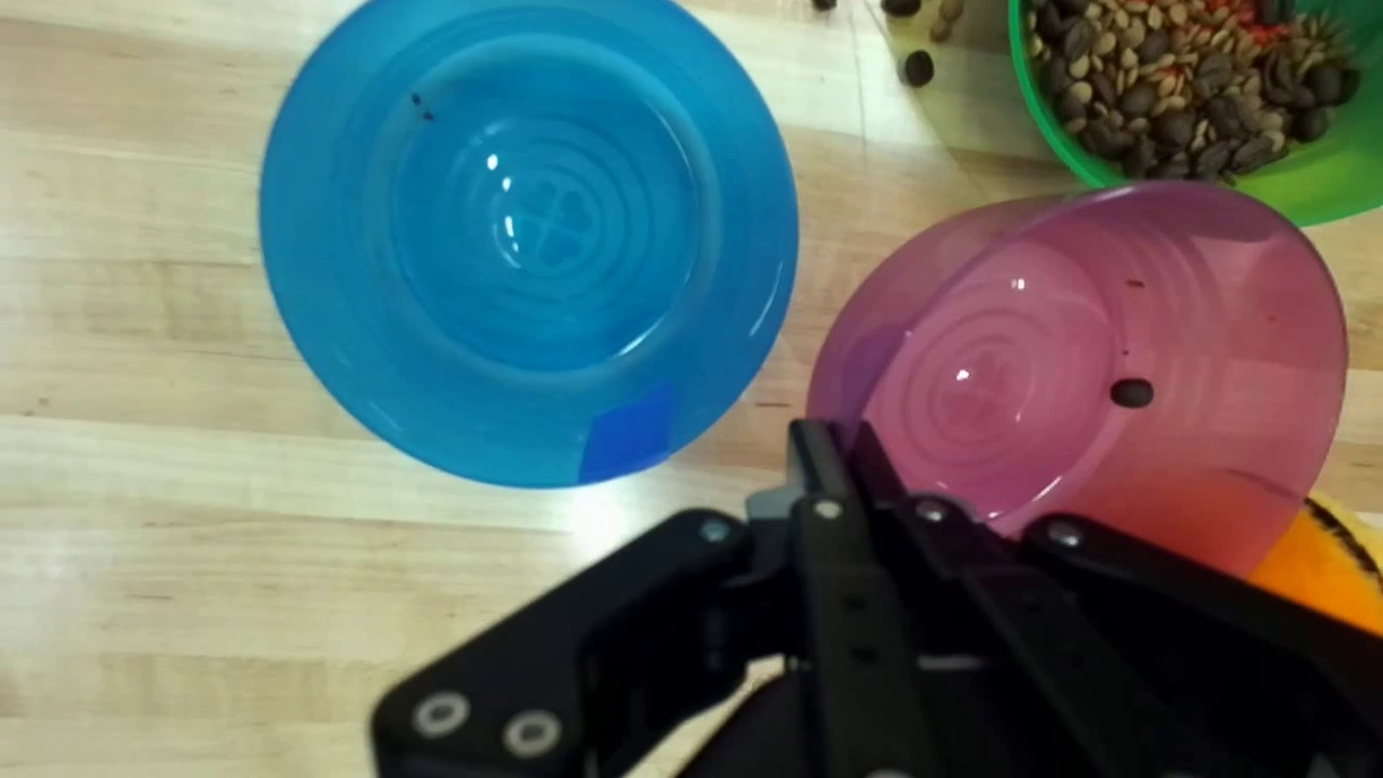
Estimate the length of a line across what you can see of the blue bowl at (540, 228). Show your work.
True span ≈ 14.3 cm
Opposite edges: (260, 244), (796, 244)
Span in pixels = 796 − 260 = 536 px
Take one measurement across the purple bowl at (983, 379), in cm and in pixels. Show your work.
True span ≈ 10.8 cm
Opposite edges: (842, 313), (1342, 402)
Span in pixels = √((1342 − 842)² + (402 − 313)²) = 508 px
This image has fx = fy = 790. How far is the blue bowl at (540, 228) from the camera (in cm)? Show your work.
Depth = focal length × true span ÷ span in pixels = 790 × 14.3 ÷ 536 = 21.1 cm
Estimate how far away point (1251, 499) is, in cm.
18.4
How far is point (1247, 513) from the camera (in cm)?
18.5
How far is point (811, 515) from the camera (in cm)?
12.5
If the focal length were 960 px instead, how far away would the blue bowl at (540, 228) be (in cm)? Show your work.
Depth = focal length × true span ÷ span in pixels = 960 × 14.3 ÷ 536 = 25.6 cm
